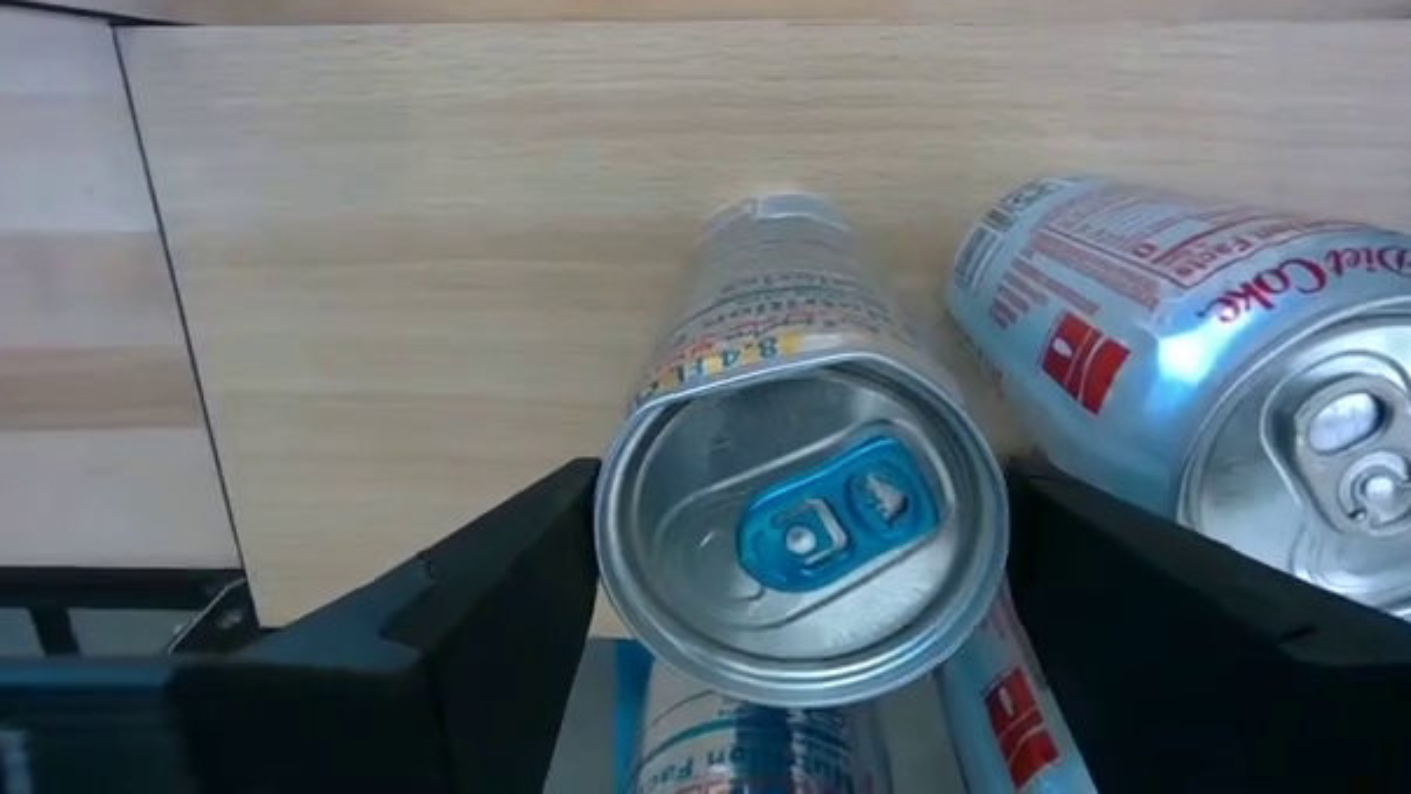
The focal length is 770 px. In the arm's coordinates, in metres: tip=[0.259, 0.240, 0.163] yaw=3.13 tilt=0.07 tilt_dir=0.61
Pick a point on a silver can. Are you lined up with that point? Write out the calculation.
Silver can: at (803, 511)
Where the gripper would land: (816, 504)
Error right in the picture ~ -0.002 m
Error up in the picture ~ 0.007 m
Picture right, in the arm's axes = (cos(yaw), sin(yaw)) = (cos(3.13), sin(3.13)) = (-1.000, 0.012)
Picture up, in the arm's axes = (-sin(yaw), cos(yaw)) = (-0.012, -1.000)
Move = error right * picture right + error up * picture up = -0.002 * (-1.000, 0.012) + 0.007 * (-0.012, -1.000) = (0.002, -0.007) m
Goal = tip + move = (0.259, 0.240) + (0.002, -0.007) = (0.261, 0.233) m
Length of the move = sqrt(0.002**2 + (-0.007)**2) = 0.007 m
Lined up (within 0.02 m)? 0.007 < 0.02, so yes
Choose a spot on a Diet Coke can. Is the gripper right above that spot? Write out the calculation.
Diet Coke can: at (1007, 724)
Where the gripper would land: (816, 504)
Error right in the picture ~ 0.042 m
Error up in the picture ~ -0.065 m
Picture right, in the arm's axes = (cos(yaw), sin(yaw)) = (cos(3.13), sin(3.13)) = (-1.000, 0.012)
Picture up, in the arm's axes = (-sin(yaw), cos(yaw)) = (-0.012, -1.000)
Move = error right * picture right + error up * picture up = 0.042 * (-1.000, 0.012) + (-0.065) * (-0.012, -1.000) = (-0.041, 0.066) m
Goal = tip + move = (0.259, 0.240) + (-0.041, 0.066) = (0.218, 0.306) m
Length of the move = sqrt((-0.041)**2 + 0.066**2) = 0.078 m
Lined up (within 0.02 m)? 0.078 >= 0.02, so no
